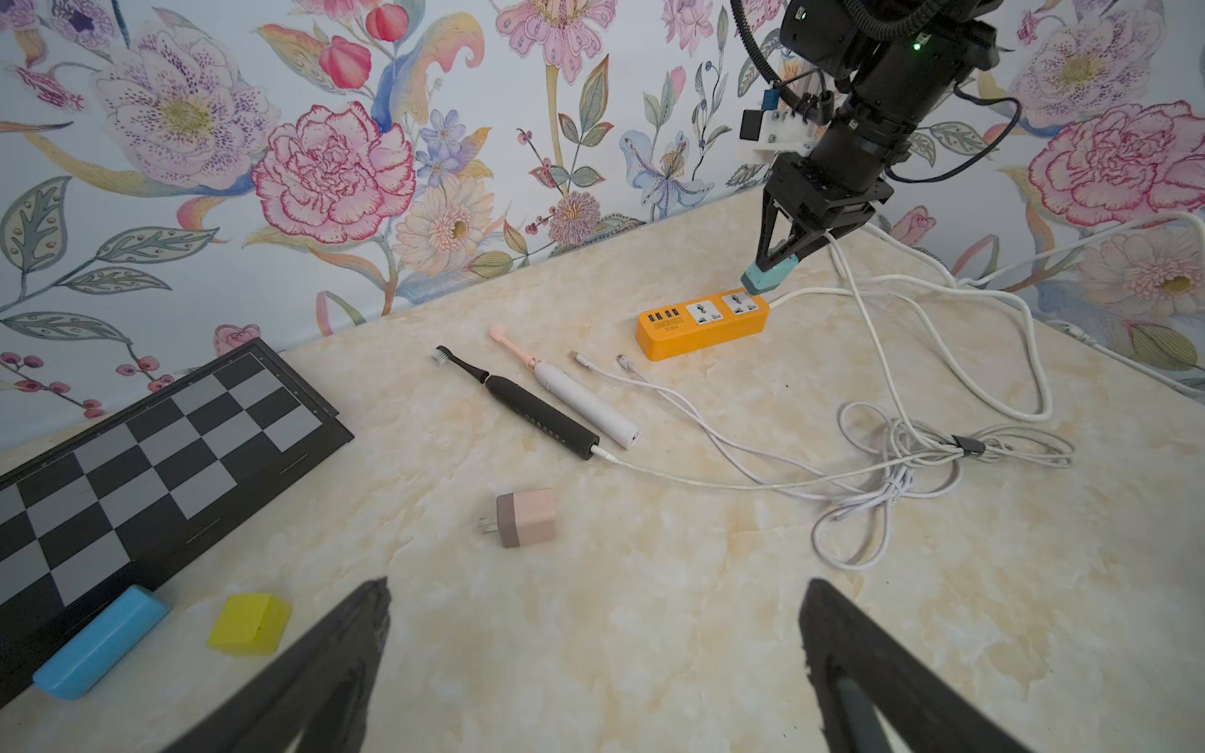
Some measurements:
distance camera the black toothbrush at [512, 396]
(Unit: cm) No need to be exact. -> It's roughly 42 cm from the lens.
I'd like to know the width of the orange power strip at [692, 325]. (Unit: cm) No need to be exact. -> I'd say 5 cm.
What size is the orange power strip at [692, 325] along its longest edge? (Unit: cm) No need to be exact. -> It's about 17 cm long.
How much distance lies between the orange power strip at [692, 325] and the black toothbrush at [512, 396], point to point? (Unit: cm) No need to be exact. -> roughly 22 cm
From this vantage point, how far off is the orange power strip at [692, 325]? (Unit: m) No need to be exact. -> Maybe 0.48 m.
